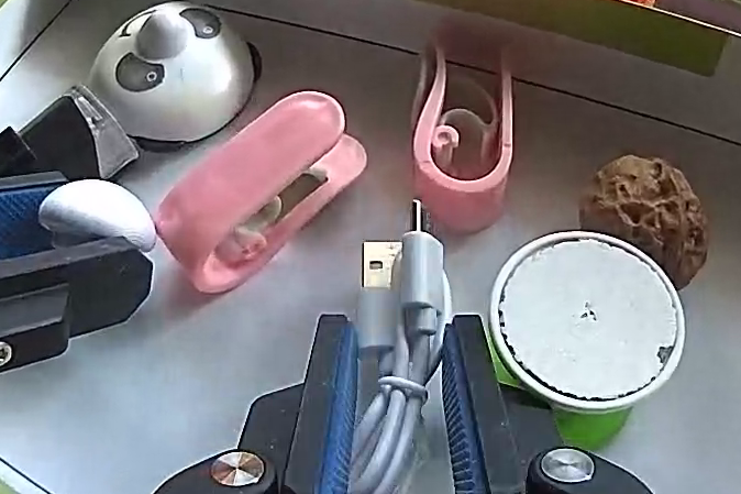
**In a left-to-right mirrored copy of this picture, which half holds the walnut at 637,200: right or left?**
Left.

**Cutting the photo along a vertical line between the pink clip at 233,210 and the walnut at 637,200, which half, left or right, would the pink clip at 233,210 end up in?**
Left.

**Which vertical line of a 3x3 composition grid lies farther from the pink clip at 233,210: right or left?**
Right.

